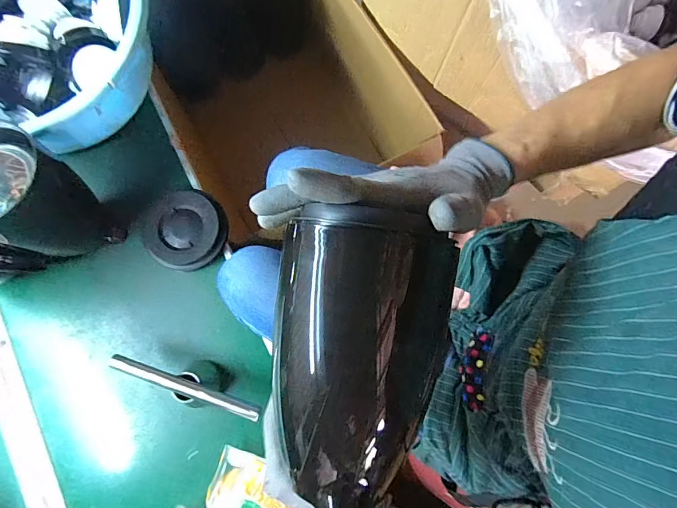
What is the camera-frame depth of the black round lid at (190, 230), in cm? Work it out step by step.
Edge pixels: (140, 229), (228, 229)
Real size across the line of sight ≈ 13.1 cm
Size in the image = 228 − 140 = 88 px
Focal length ≈ 390 px
Depth = focal length × real size / size in the image = 390 × 13.1 / 88 = 58.1 cm
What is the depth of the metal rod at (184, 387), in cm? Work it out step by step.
Edge pixels: (109, 360), (259, 415)
Real size across the line of sight ≈ 20.2 cm
Size in the image = √((259 − 109)² + (415 − 360)²) = 160 px
Depth = focal length × real size / size in the image = 390 × 20.2 / 160 = 49.2 cm
